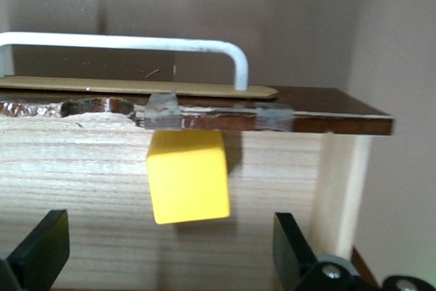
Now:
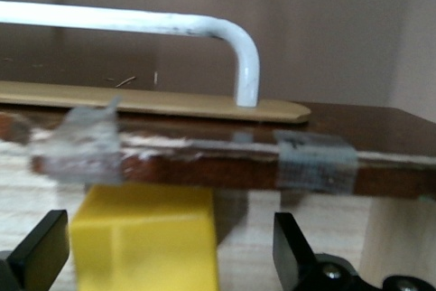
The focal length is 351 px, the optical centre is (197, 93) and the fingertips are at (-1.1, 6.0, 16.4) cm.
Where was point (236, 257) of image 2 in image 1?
[237, 184]
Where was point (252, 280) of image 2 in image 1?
[248, 199]
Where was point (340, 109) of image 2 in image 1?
[297, 89]
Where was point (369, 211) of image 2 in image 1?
[319, 152]
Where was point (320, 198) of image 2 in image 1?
[288, 145]
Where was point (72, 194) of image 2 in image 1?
[134, 148]
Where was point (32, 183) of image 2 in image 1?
[108, 141]
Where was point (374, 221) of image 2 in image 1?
[322, 159]
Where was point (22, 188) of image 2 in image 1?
[102, 145]
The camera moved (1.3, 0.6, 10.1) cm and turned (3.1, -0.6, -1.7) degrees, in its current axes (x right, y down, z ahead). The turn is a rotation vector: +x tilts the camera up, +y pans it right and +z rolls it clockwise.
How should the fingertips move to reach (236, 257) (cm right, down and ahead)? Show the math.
Same point in image 1: (237, 184)
Lens distortion: small
With the camera's turn undone = (237, 184) rotated by (-3.1, 0.6, 1.7) degrees = (238, 206)
Parallax in y = 206 − 257 = -51 px
Pixels from centre = 206 − 93 = 113 px
Depth = (focal length × move down − pixels from centre × move ahead) ÷ parallax = (351 × 0.6 − 113 × 10.1) ÷ (-51) = (210.6 − 1141.3) ÷ (-51) = -930.7 ÷ (-51) = 18.2 cm
Right of the camera = (x − centre x) × depth ÷ focal length = (236 − 197) × 18.2 ÷ 351 = 2.0 cm
Down from the camera = (y − centre y) × depth ÷ focal length = (257 − 93) × 18.2 ÷ 351 = 8.5 cm
Offset = (right, down, depth) − fingertips = (2.0, 8.5, 18.2) − (-1.1, 6.0, 16.4) = (3.1, 2.5, 1.8) cm
Would closing now pinch that exact spot? no
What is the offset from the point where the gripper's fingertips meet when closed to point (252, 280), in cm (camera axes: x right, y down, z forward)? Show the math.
Same point in image 1: (248, 199)
Lens distortion: small
With the camera's turn undone = (248, 199) rotated by (-3.1, 0.6, 1.7) degrees = (249, 222)
Parallax in y = 222 − 280 = -58 px
Pixels from centre = 222 − 93 = 129 px
Depth = (focal length × move down − pixels from centre × move ahead) ÷ parallax = (351 × 0.6 − 129 × 10.1) ÷ (-58) = (210.6 − 1302.9) ÷ (-58) = -1092.3 ÷ (-58) = 18.8 cm
Right of the camera = (x − centre x) × depth ÷ focal length = (252 − 197) × 18.8 ÷ 351 = 2.9 cm
Down from the camera = (y − centre y) × depth ÷ focal length = (280 − 93) × 18.8 ÷ 351 = 10.0 cm
Offset = (right, down, depth) − fingertips = (2.9, 10.0, 18.8) − (-1.1, 6.0, 16.4) = (4.0, 4.0, 2.4) cm
Would closing now pinch that exact spot? no
